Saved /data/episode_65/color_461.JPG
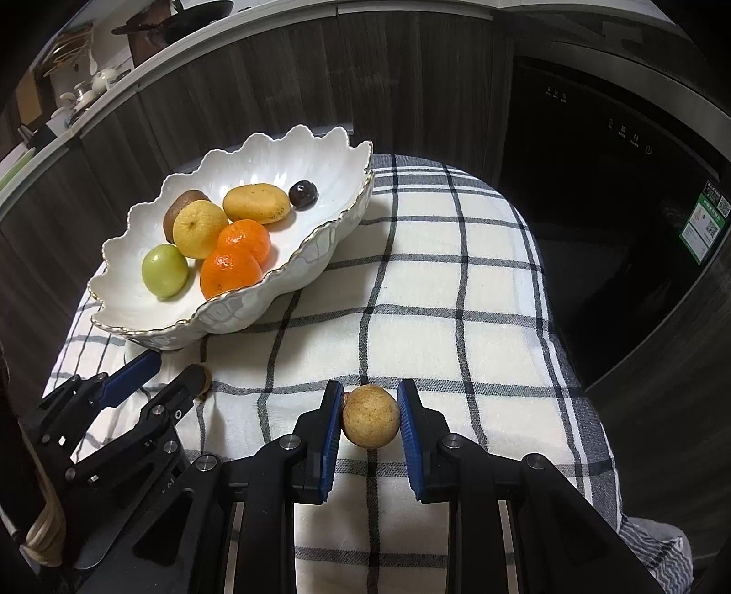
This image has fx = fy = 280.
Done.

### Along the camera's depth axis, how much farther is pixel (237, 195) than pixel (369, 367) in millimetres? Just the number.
63

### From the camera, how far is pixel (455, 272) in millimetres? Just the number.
209

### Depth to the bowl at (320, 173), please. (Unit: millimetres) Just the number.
265

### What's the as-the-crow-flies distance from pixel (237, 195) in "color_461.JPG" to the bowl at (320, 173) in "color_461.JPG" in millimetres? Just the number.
89

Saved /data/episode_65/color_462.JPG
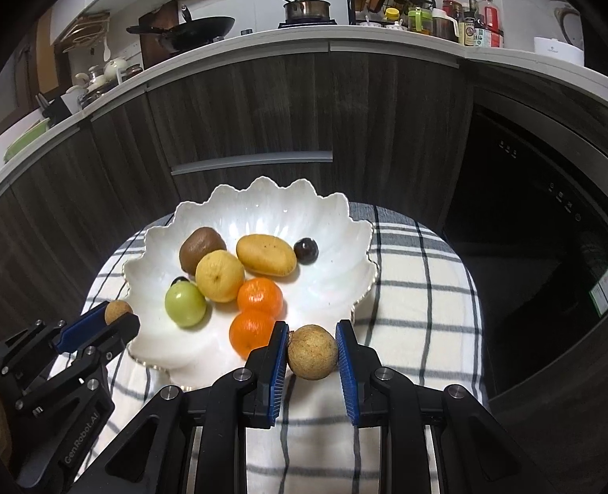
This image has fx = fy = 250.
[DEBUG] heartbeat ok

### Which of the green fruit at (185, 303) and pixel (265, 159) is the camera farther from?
pixel (265, 159)

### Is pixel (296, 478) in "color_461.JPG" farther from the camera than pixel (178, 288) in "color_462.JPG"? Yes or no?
No.

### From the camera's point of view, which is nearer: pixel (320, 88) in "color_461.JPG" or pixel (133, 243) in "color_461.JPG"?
pixel (133, 243) in "color_461.JPG"

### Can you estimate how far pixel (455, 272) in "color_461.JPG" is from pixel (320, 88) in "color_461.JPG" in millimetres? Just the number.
634

